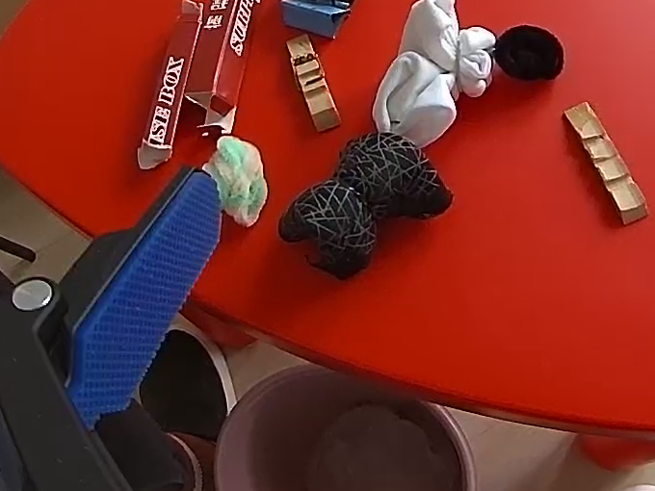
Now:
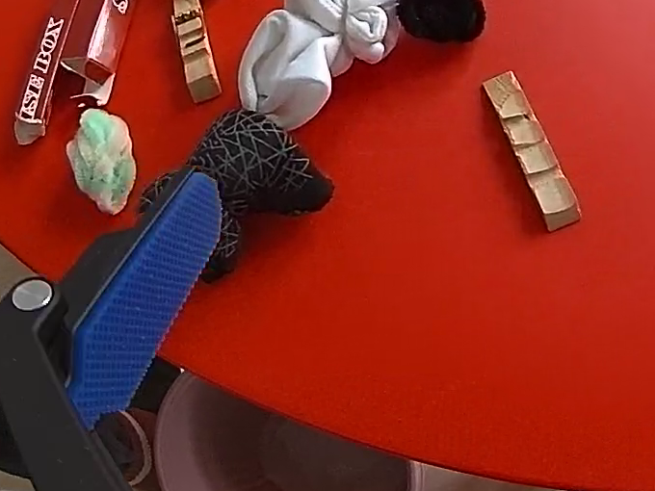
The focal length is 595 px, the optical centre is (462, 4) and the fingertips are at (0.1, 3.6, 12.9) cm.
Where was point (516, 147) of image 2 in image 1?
[595, 160]
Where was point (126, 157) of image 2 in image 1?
[259, 177]
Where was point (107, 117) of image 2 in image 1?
[240, 143]
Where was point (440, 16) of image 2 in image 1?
[531, 59]
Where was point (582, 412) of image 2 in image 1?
out of view
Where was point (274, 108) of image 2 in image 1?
[405, 131]
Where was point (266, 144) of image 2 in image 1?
[405, 159]
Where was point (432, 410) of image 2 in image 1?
[536, 371]
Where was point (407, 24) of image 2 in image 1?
[504, 65]
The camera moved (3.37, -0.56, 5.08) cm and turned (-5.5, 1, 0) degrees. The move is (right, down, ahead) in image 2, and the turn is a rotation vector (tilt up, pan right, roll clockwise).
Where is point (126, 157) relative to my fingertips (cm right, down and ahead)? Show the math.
In image 1: (259, 177)
Lens distortion: too large to triangulate
Estimated depth ≈ 18.9 cm
Right of the camera ≈ -12.4 cm
Down from the camera ≈ 5.7 cm
From the fingertips = (right, down, depth) - fingertips = (-12.4, 5.7, 18.9) - (0.1, 3.6, 12.9) = (-12.5, 2.1, 6.0) cm
Would closing now pinch that exact spot? no
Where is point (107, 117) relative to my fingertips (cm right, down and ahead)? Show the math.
In image 1: (240, 143)
Lens distortion: too large to triangulate
Estimated depth ≈ 19.2 cm
Right of the camera ≈ -13.4 cm
Down from the camera ≈ 4.3 cm
From the fingertips = (right, down, depth) - fingertips = (-13.4, 4.3, 19.2) - (0.1, 3.6, 12.9) = (-13.5, 0.7, 6.3) cm
Would closing now pinch that exact spot? no
